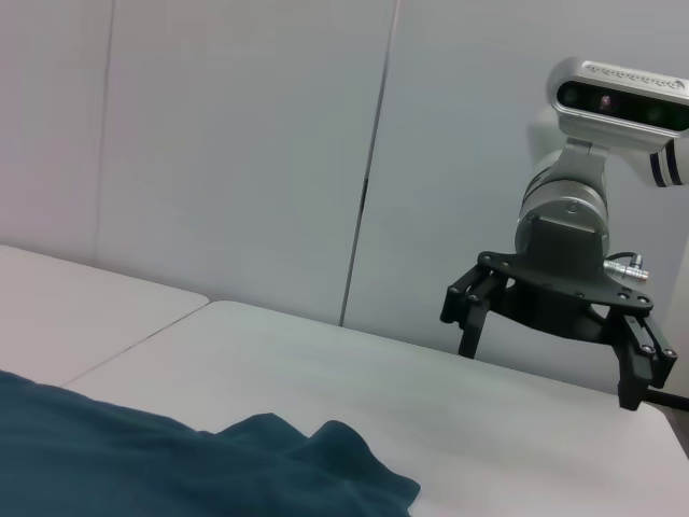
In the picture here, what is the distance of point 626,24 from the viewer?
2.421 feet

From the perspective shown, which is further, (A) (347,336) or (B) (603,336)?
(A) (347,336)

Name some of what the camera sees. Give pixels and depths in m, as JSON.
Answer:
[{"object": "bunched shirt fabric", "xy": [214, 462], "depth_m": 0.497}]

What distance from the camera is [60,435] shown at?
1.674ft

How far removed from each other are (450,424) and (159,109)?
0.56 m

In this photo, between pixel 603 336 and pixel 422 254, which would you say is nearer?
pixel 603 336

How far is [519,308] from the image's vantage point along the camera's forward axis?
41.0cm

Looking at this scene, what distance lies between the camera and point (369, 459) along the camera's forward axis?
1.756ft

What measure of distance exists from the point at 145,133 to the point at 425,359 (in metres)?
0.48

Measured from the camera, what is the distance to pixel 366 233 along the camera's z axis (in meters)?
0.85

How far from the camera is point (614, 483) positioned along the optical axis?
57.9 centimetres

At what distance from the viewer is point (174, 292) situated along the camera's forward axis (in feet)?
2.93

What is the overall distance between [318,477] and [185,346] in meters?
0.28

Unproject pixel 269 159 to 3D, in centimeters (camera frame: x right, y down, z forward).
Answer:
(-8.9, -13.5, 86.3)

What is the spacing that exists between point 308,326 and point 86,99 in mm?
438

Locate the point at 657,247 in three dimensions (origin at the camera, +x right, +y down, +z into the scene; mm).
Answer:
(374, -18, 775)

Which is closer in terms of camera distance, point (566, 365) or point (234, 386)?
point (234, 386)

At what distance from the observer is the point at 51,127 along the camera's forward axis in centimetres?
92.6
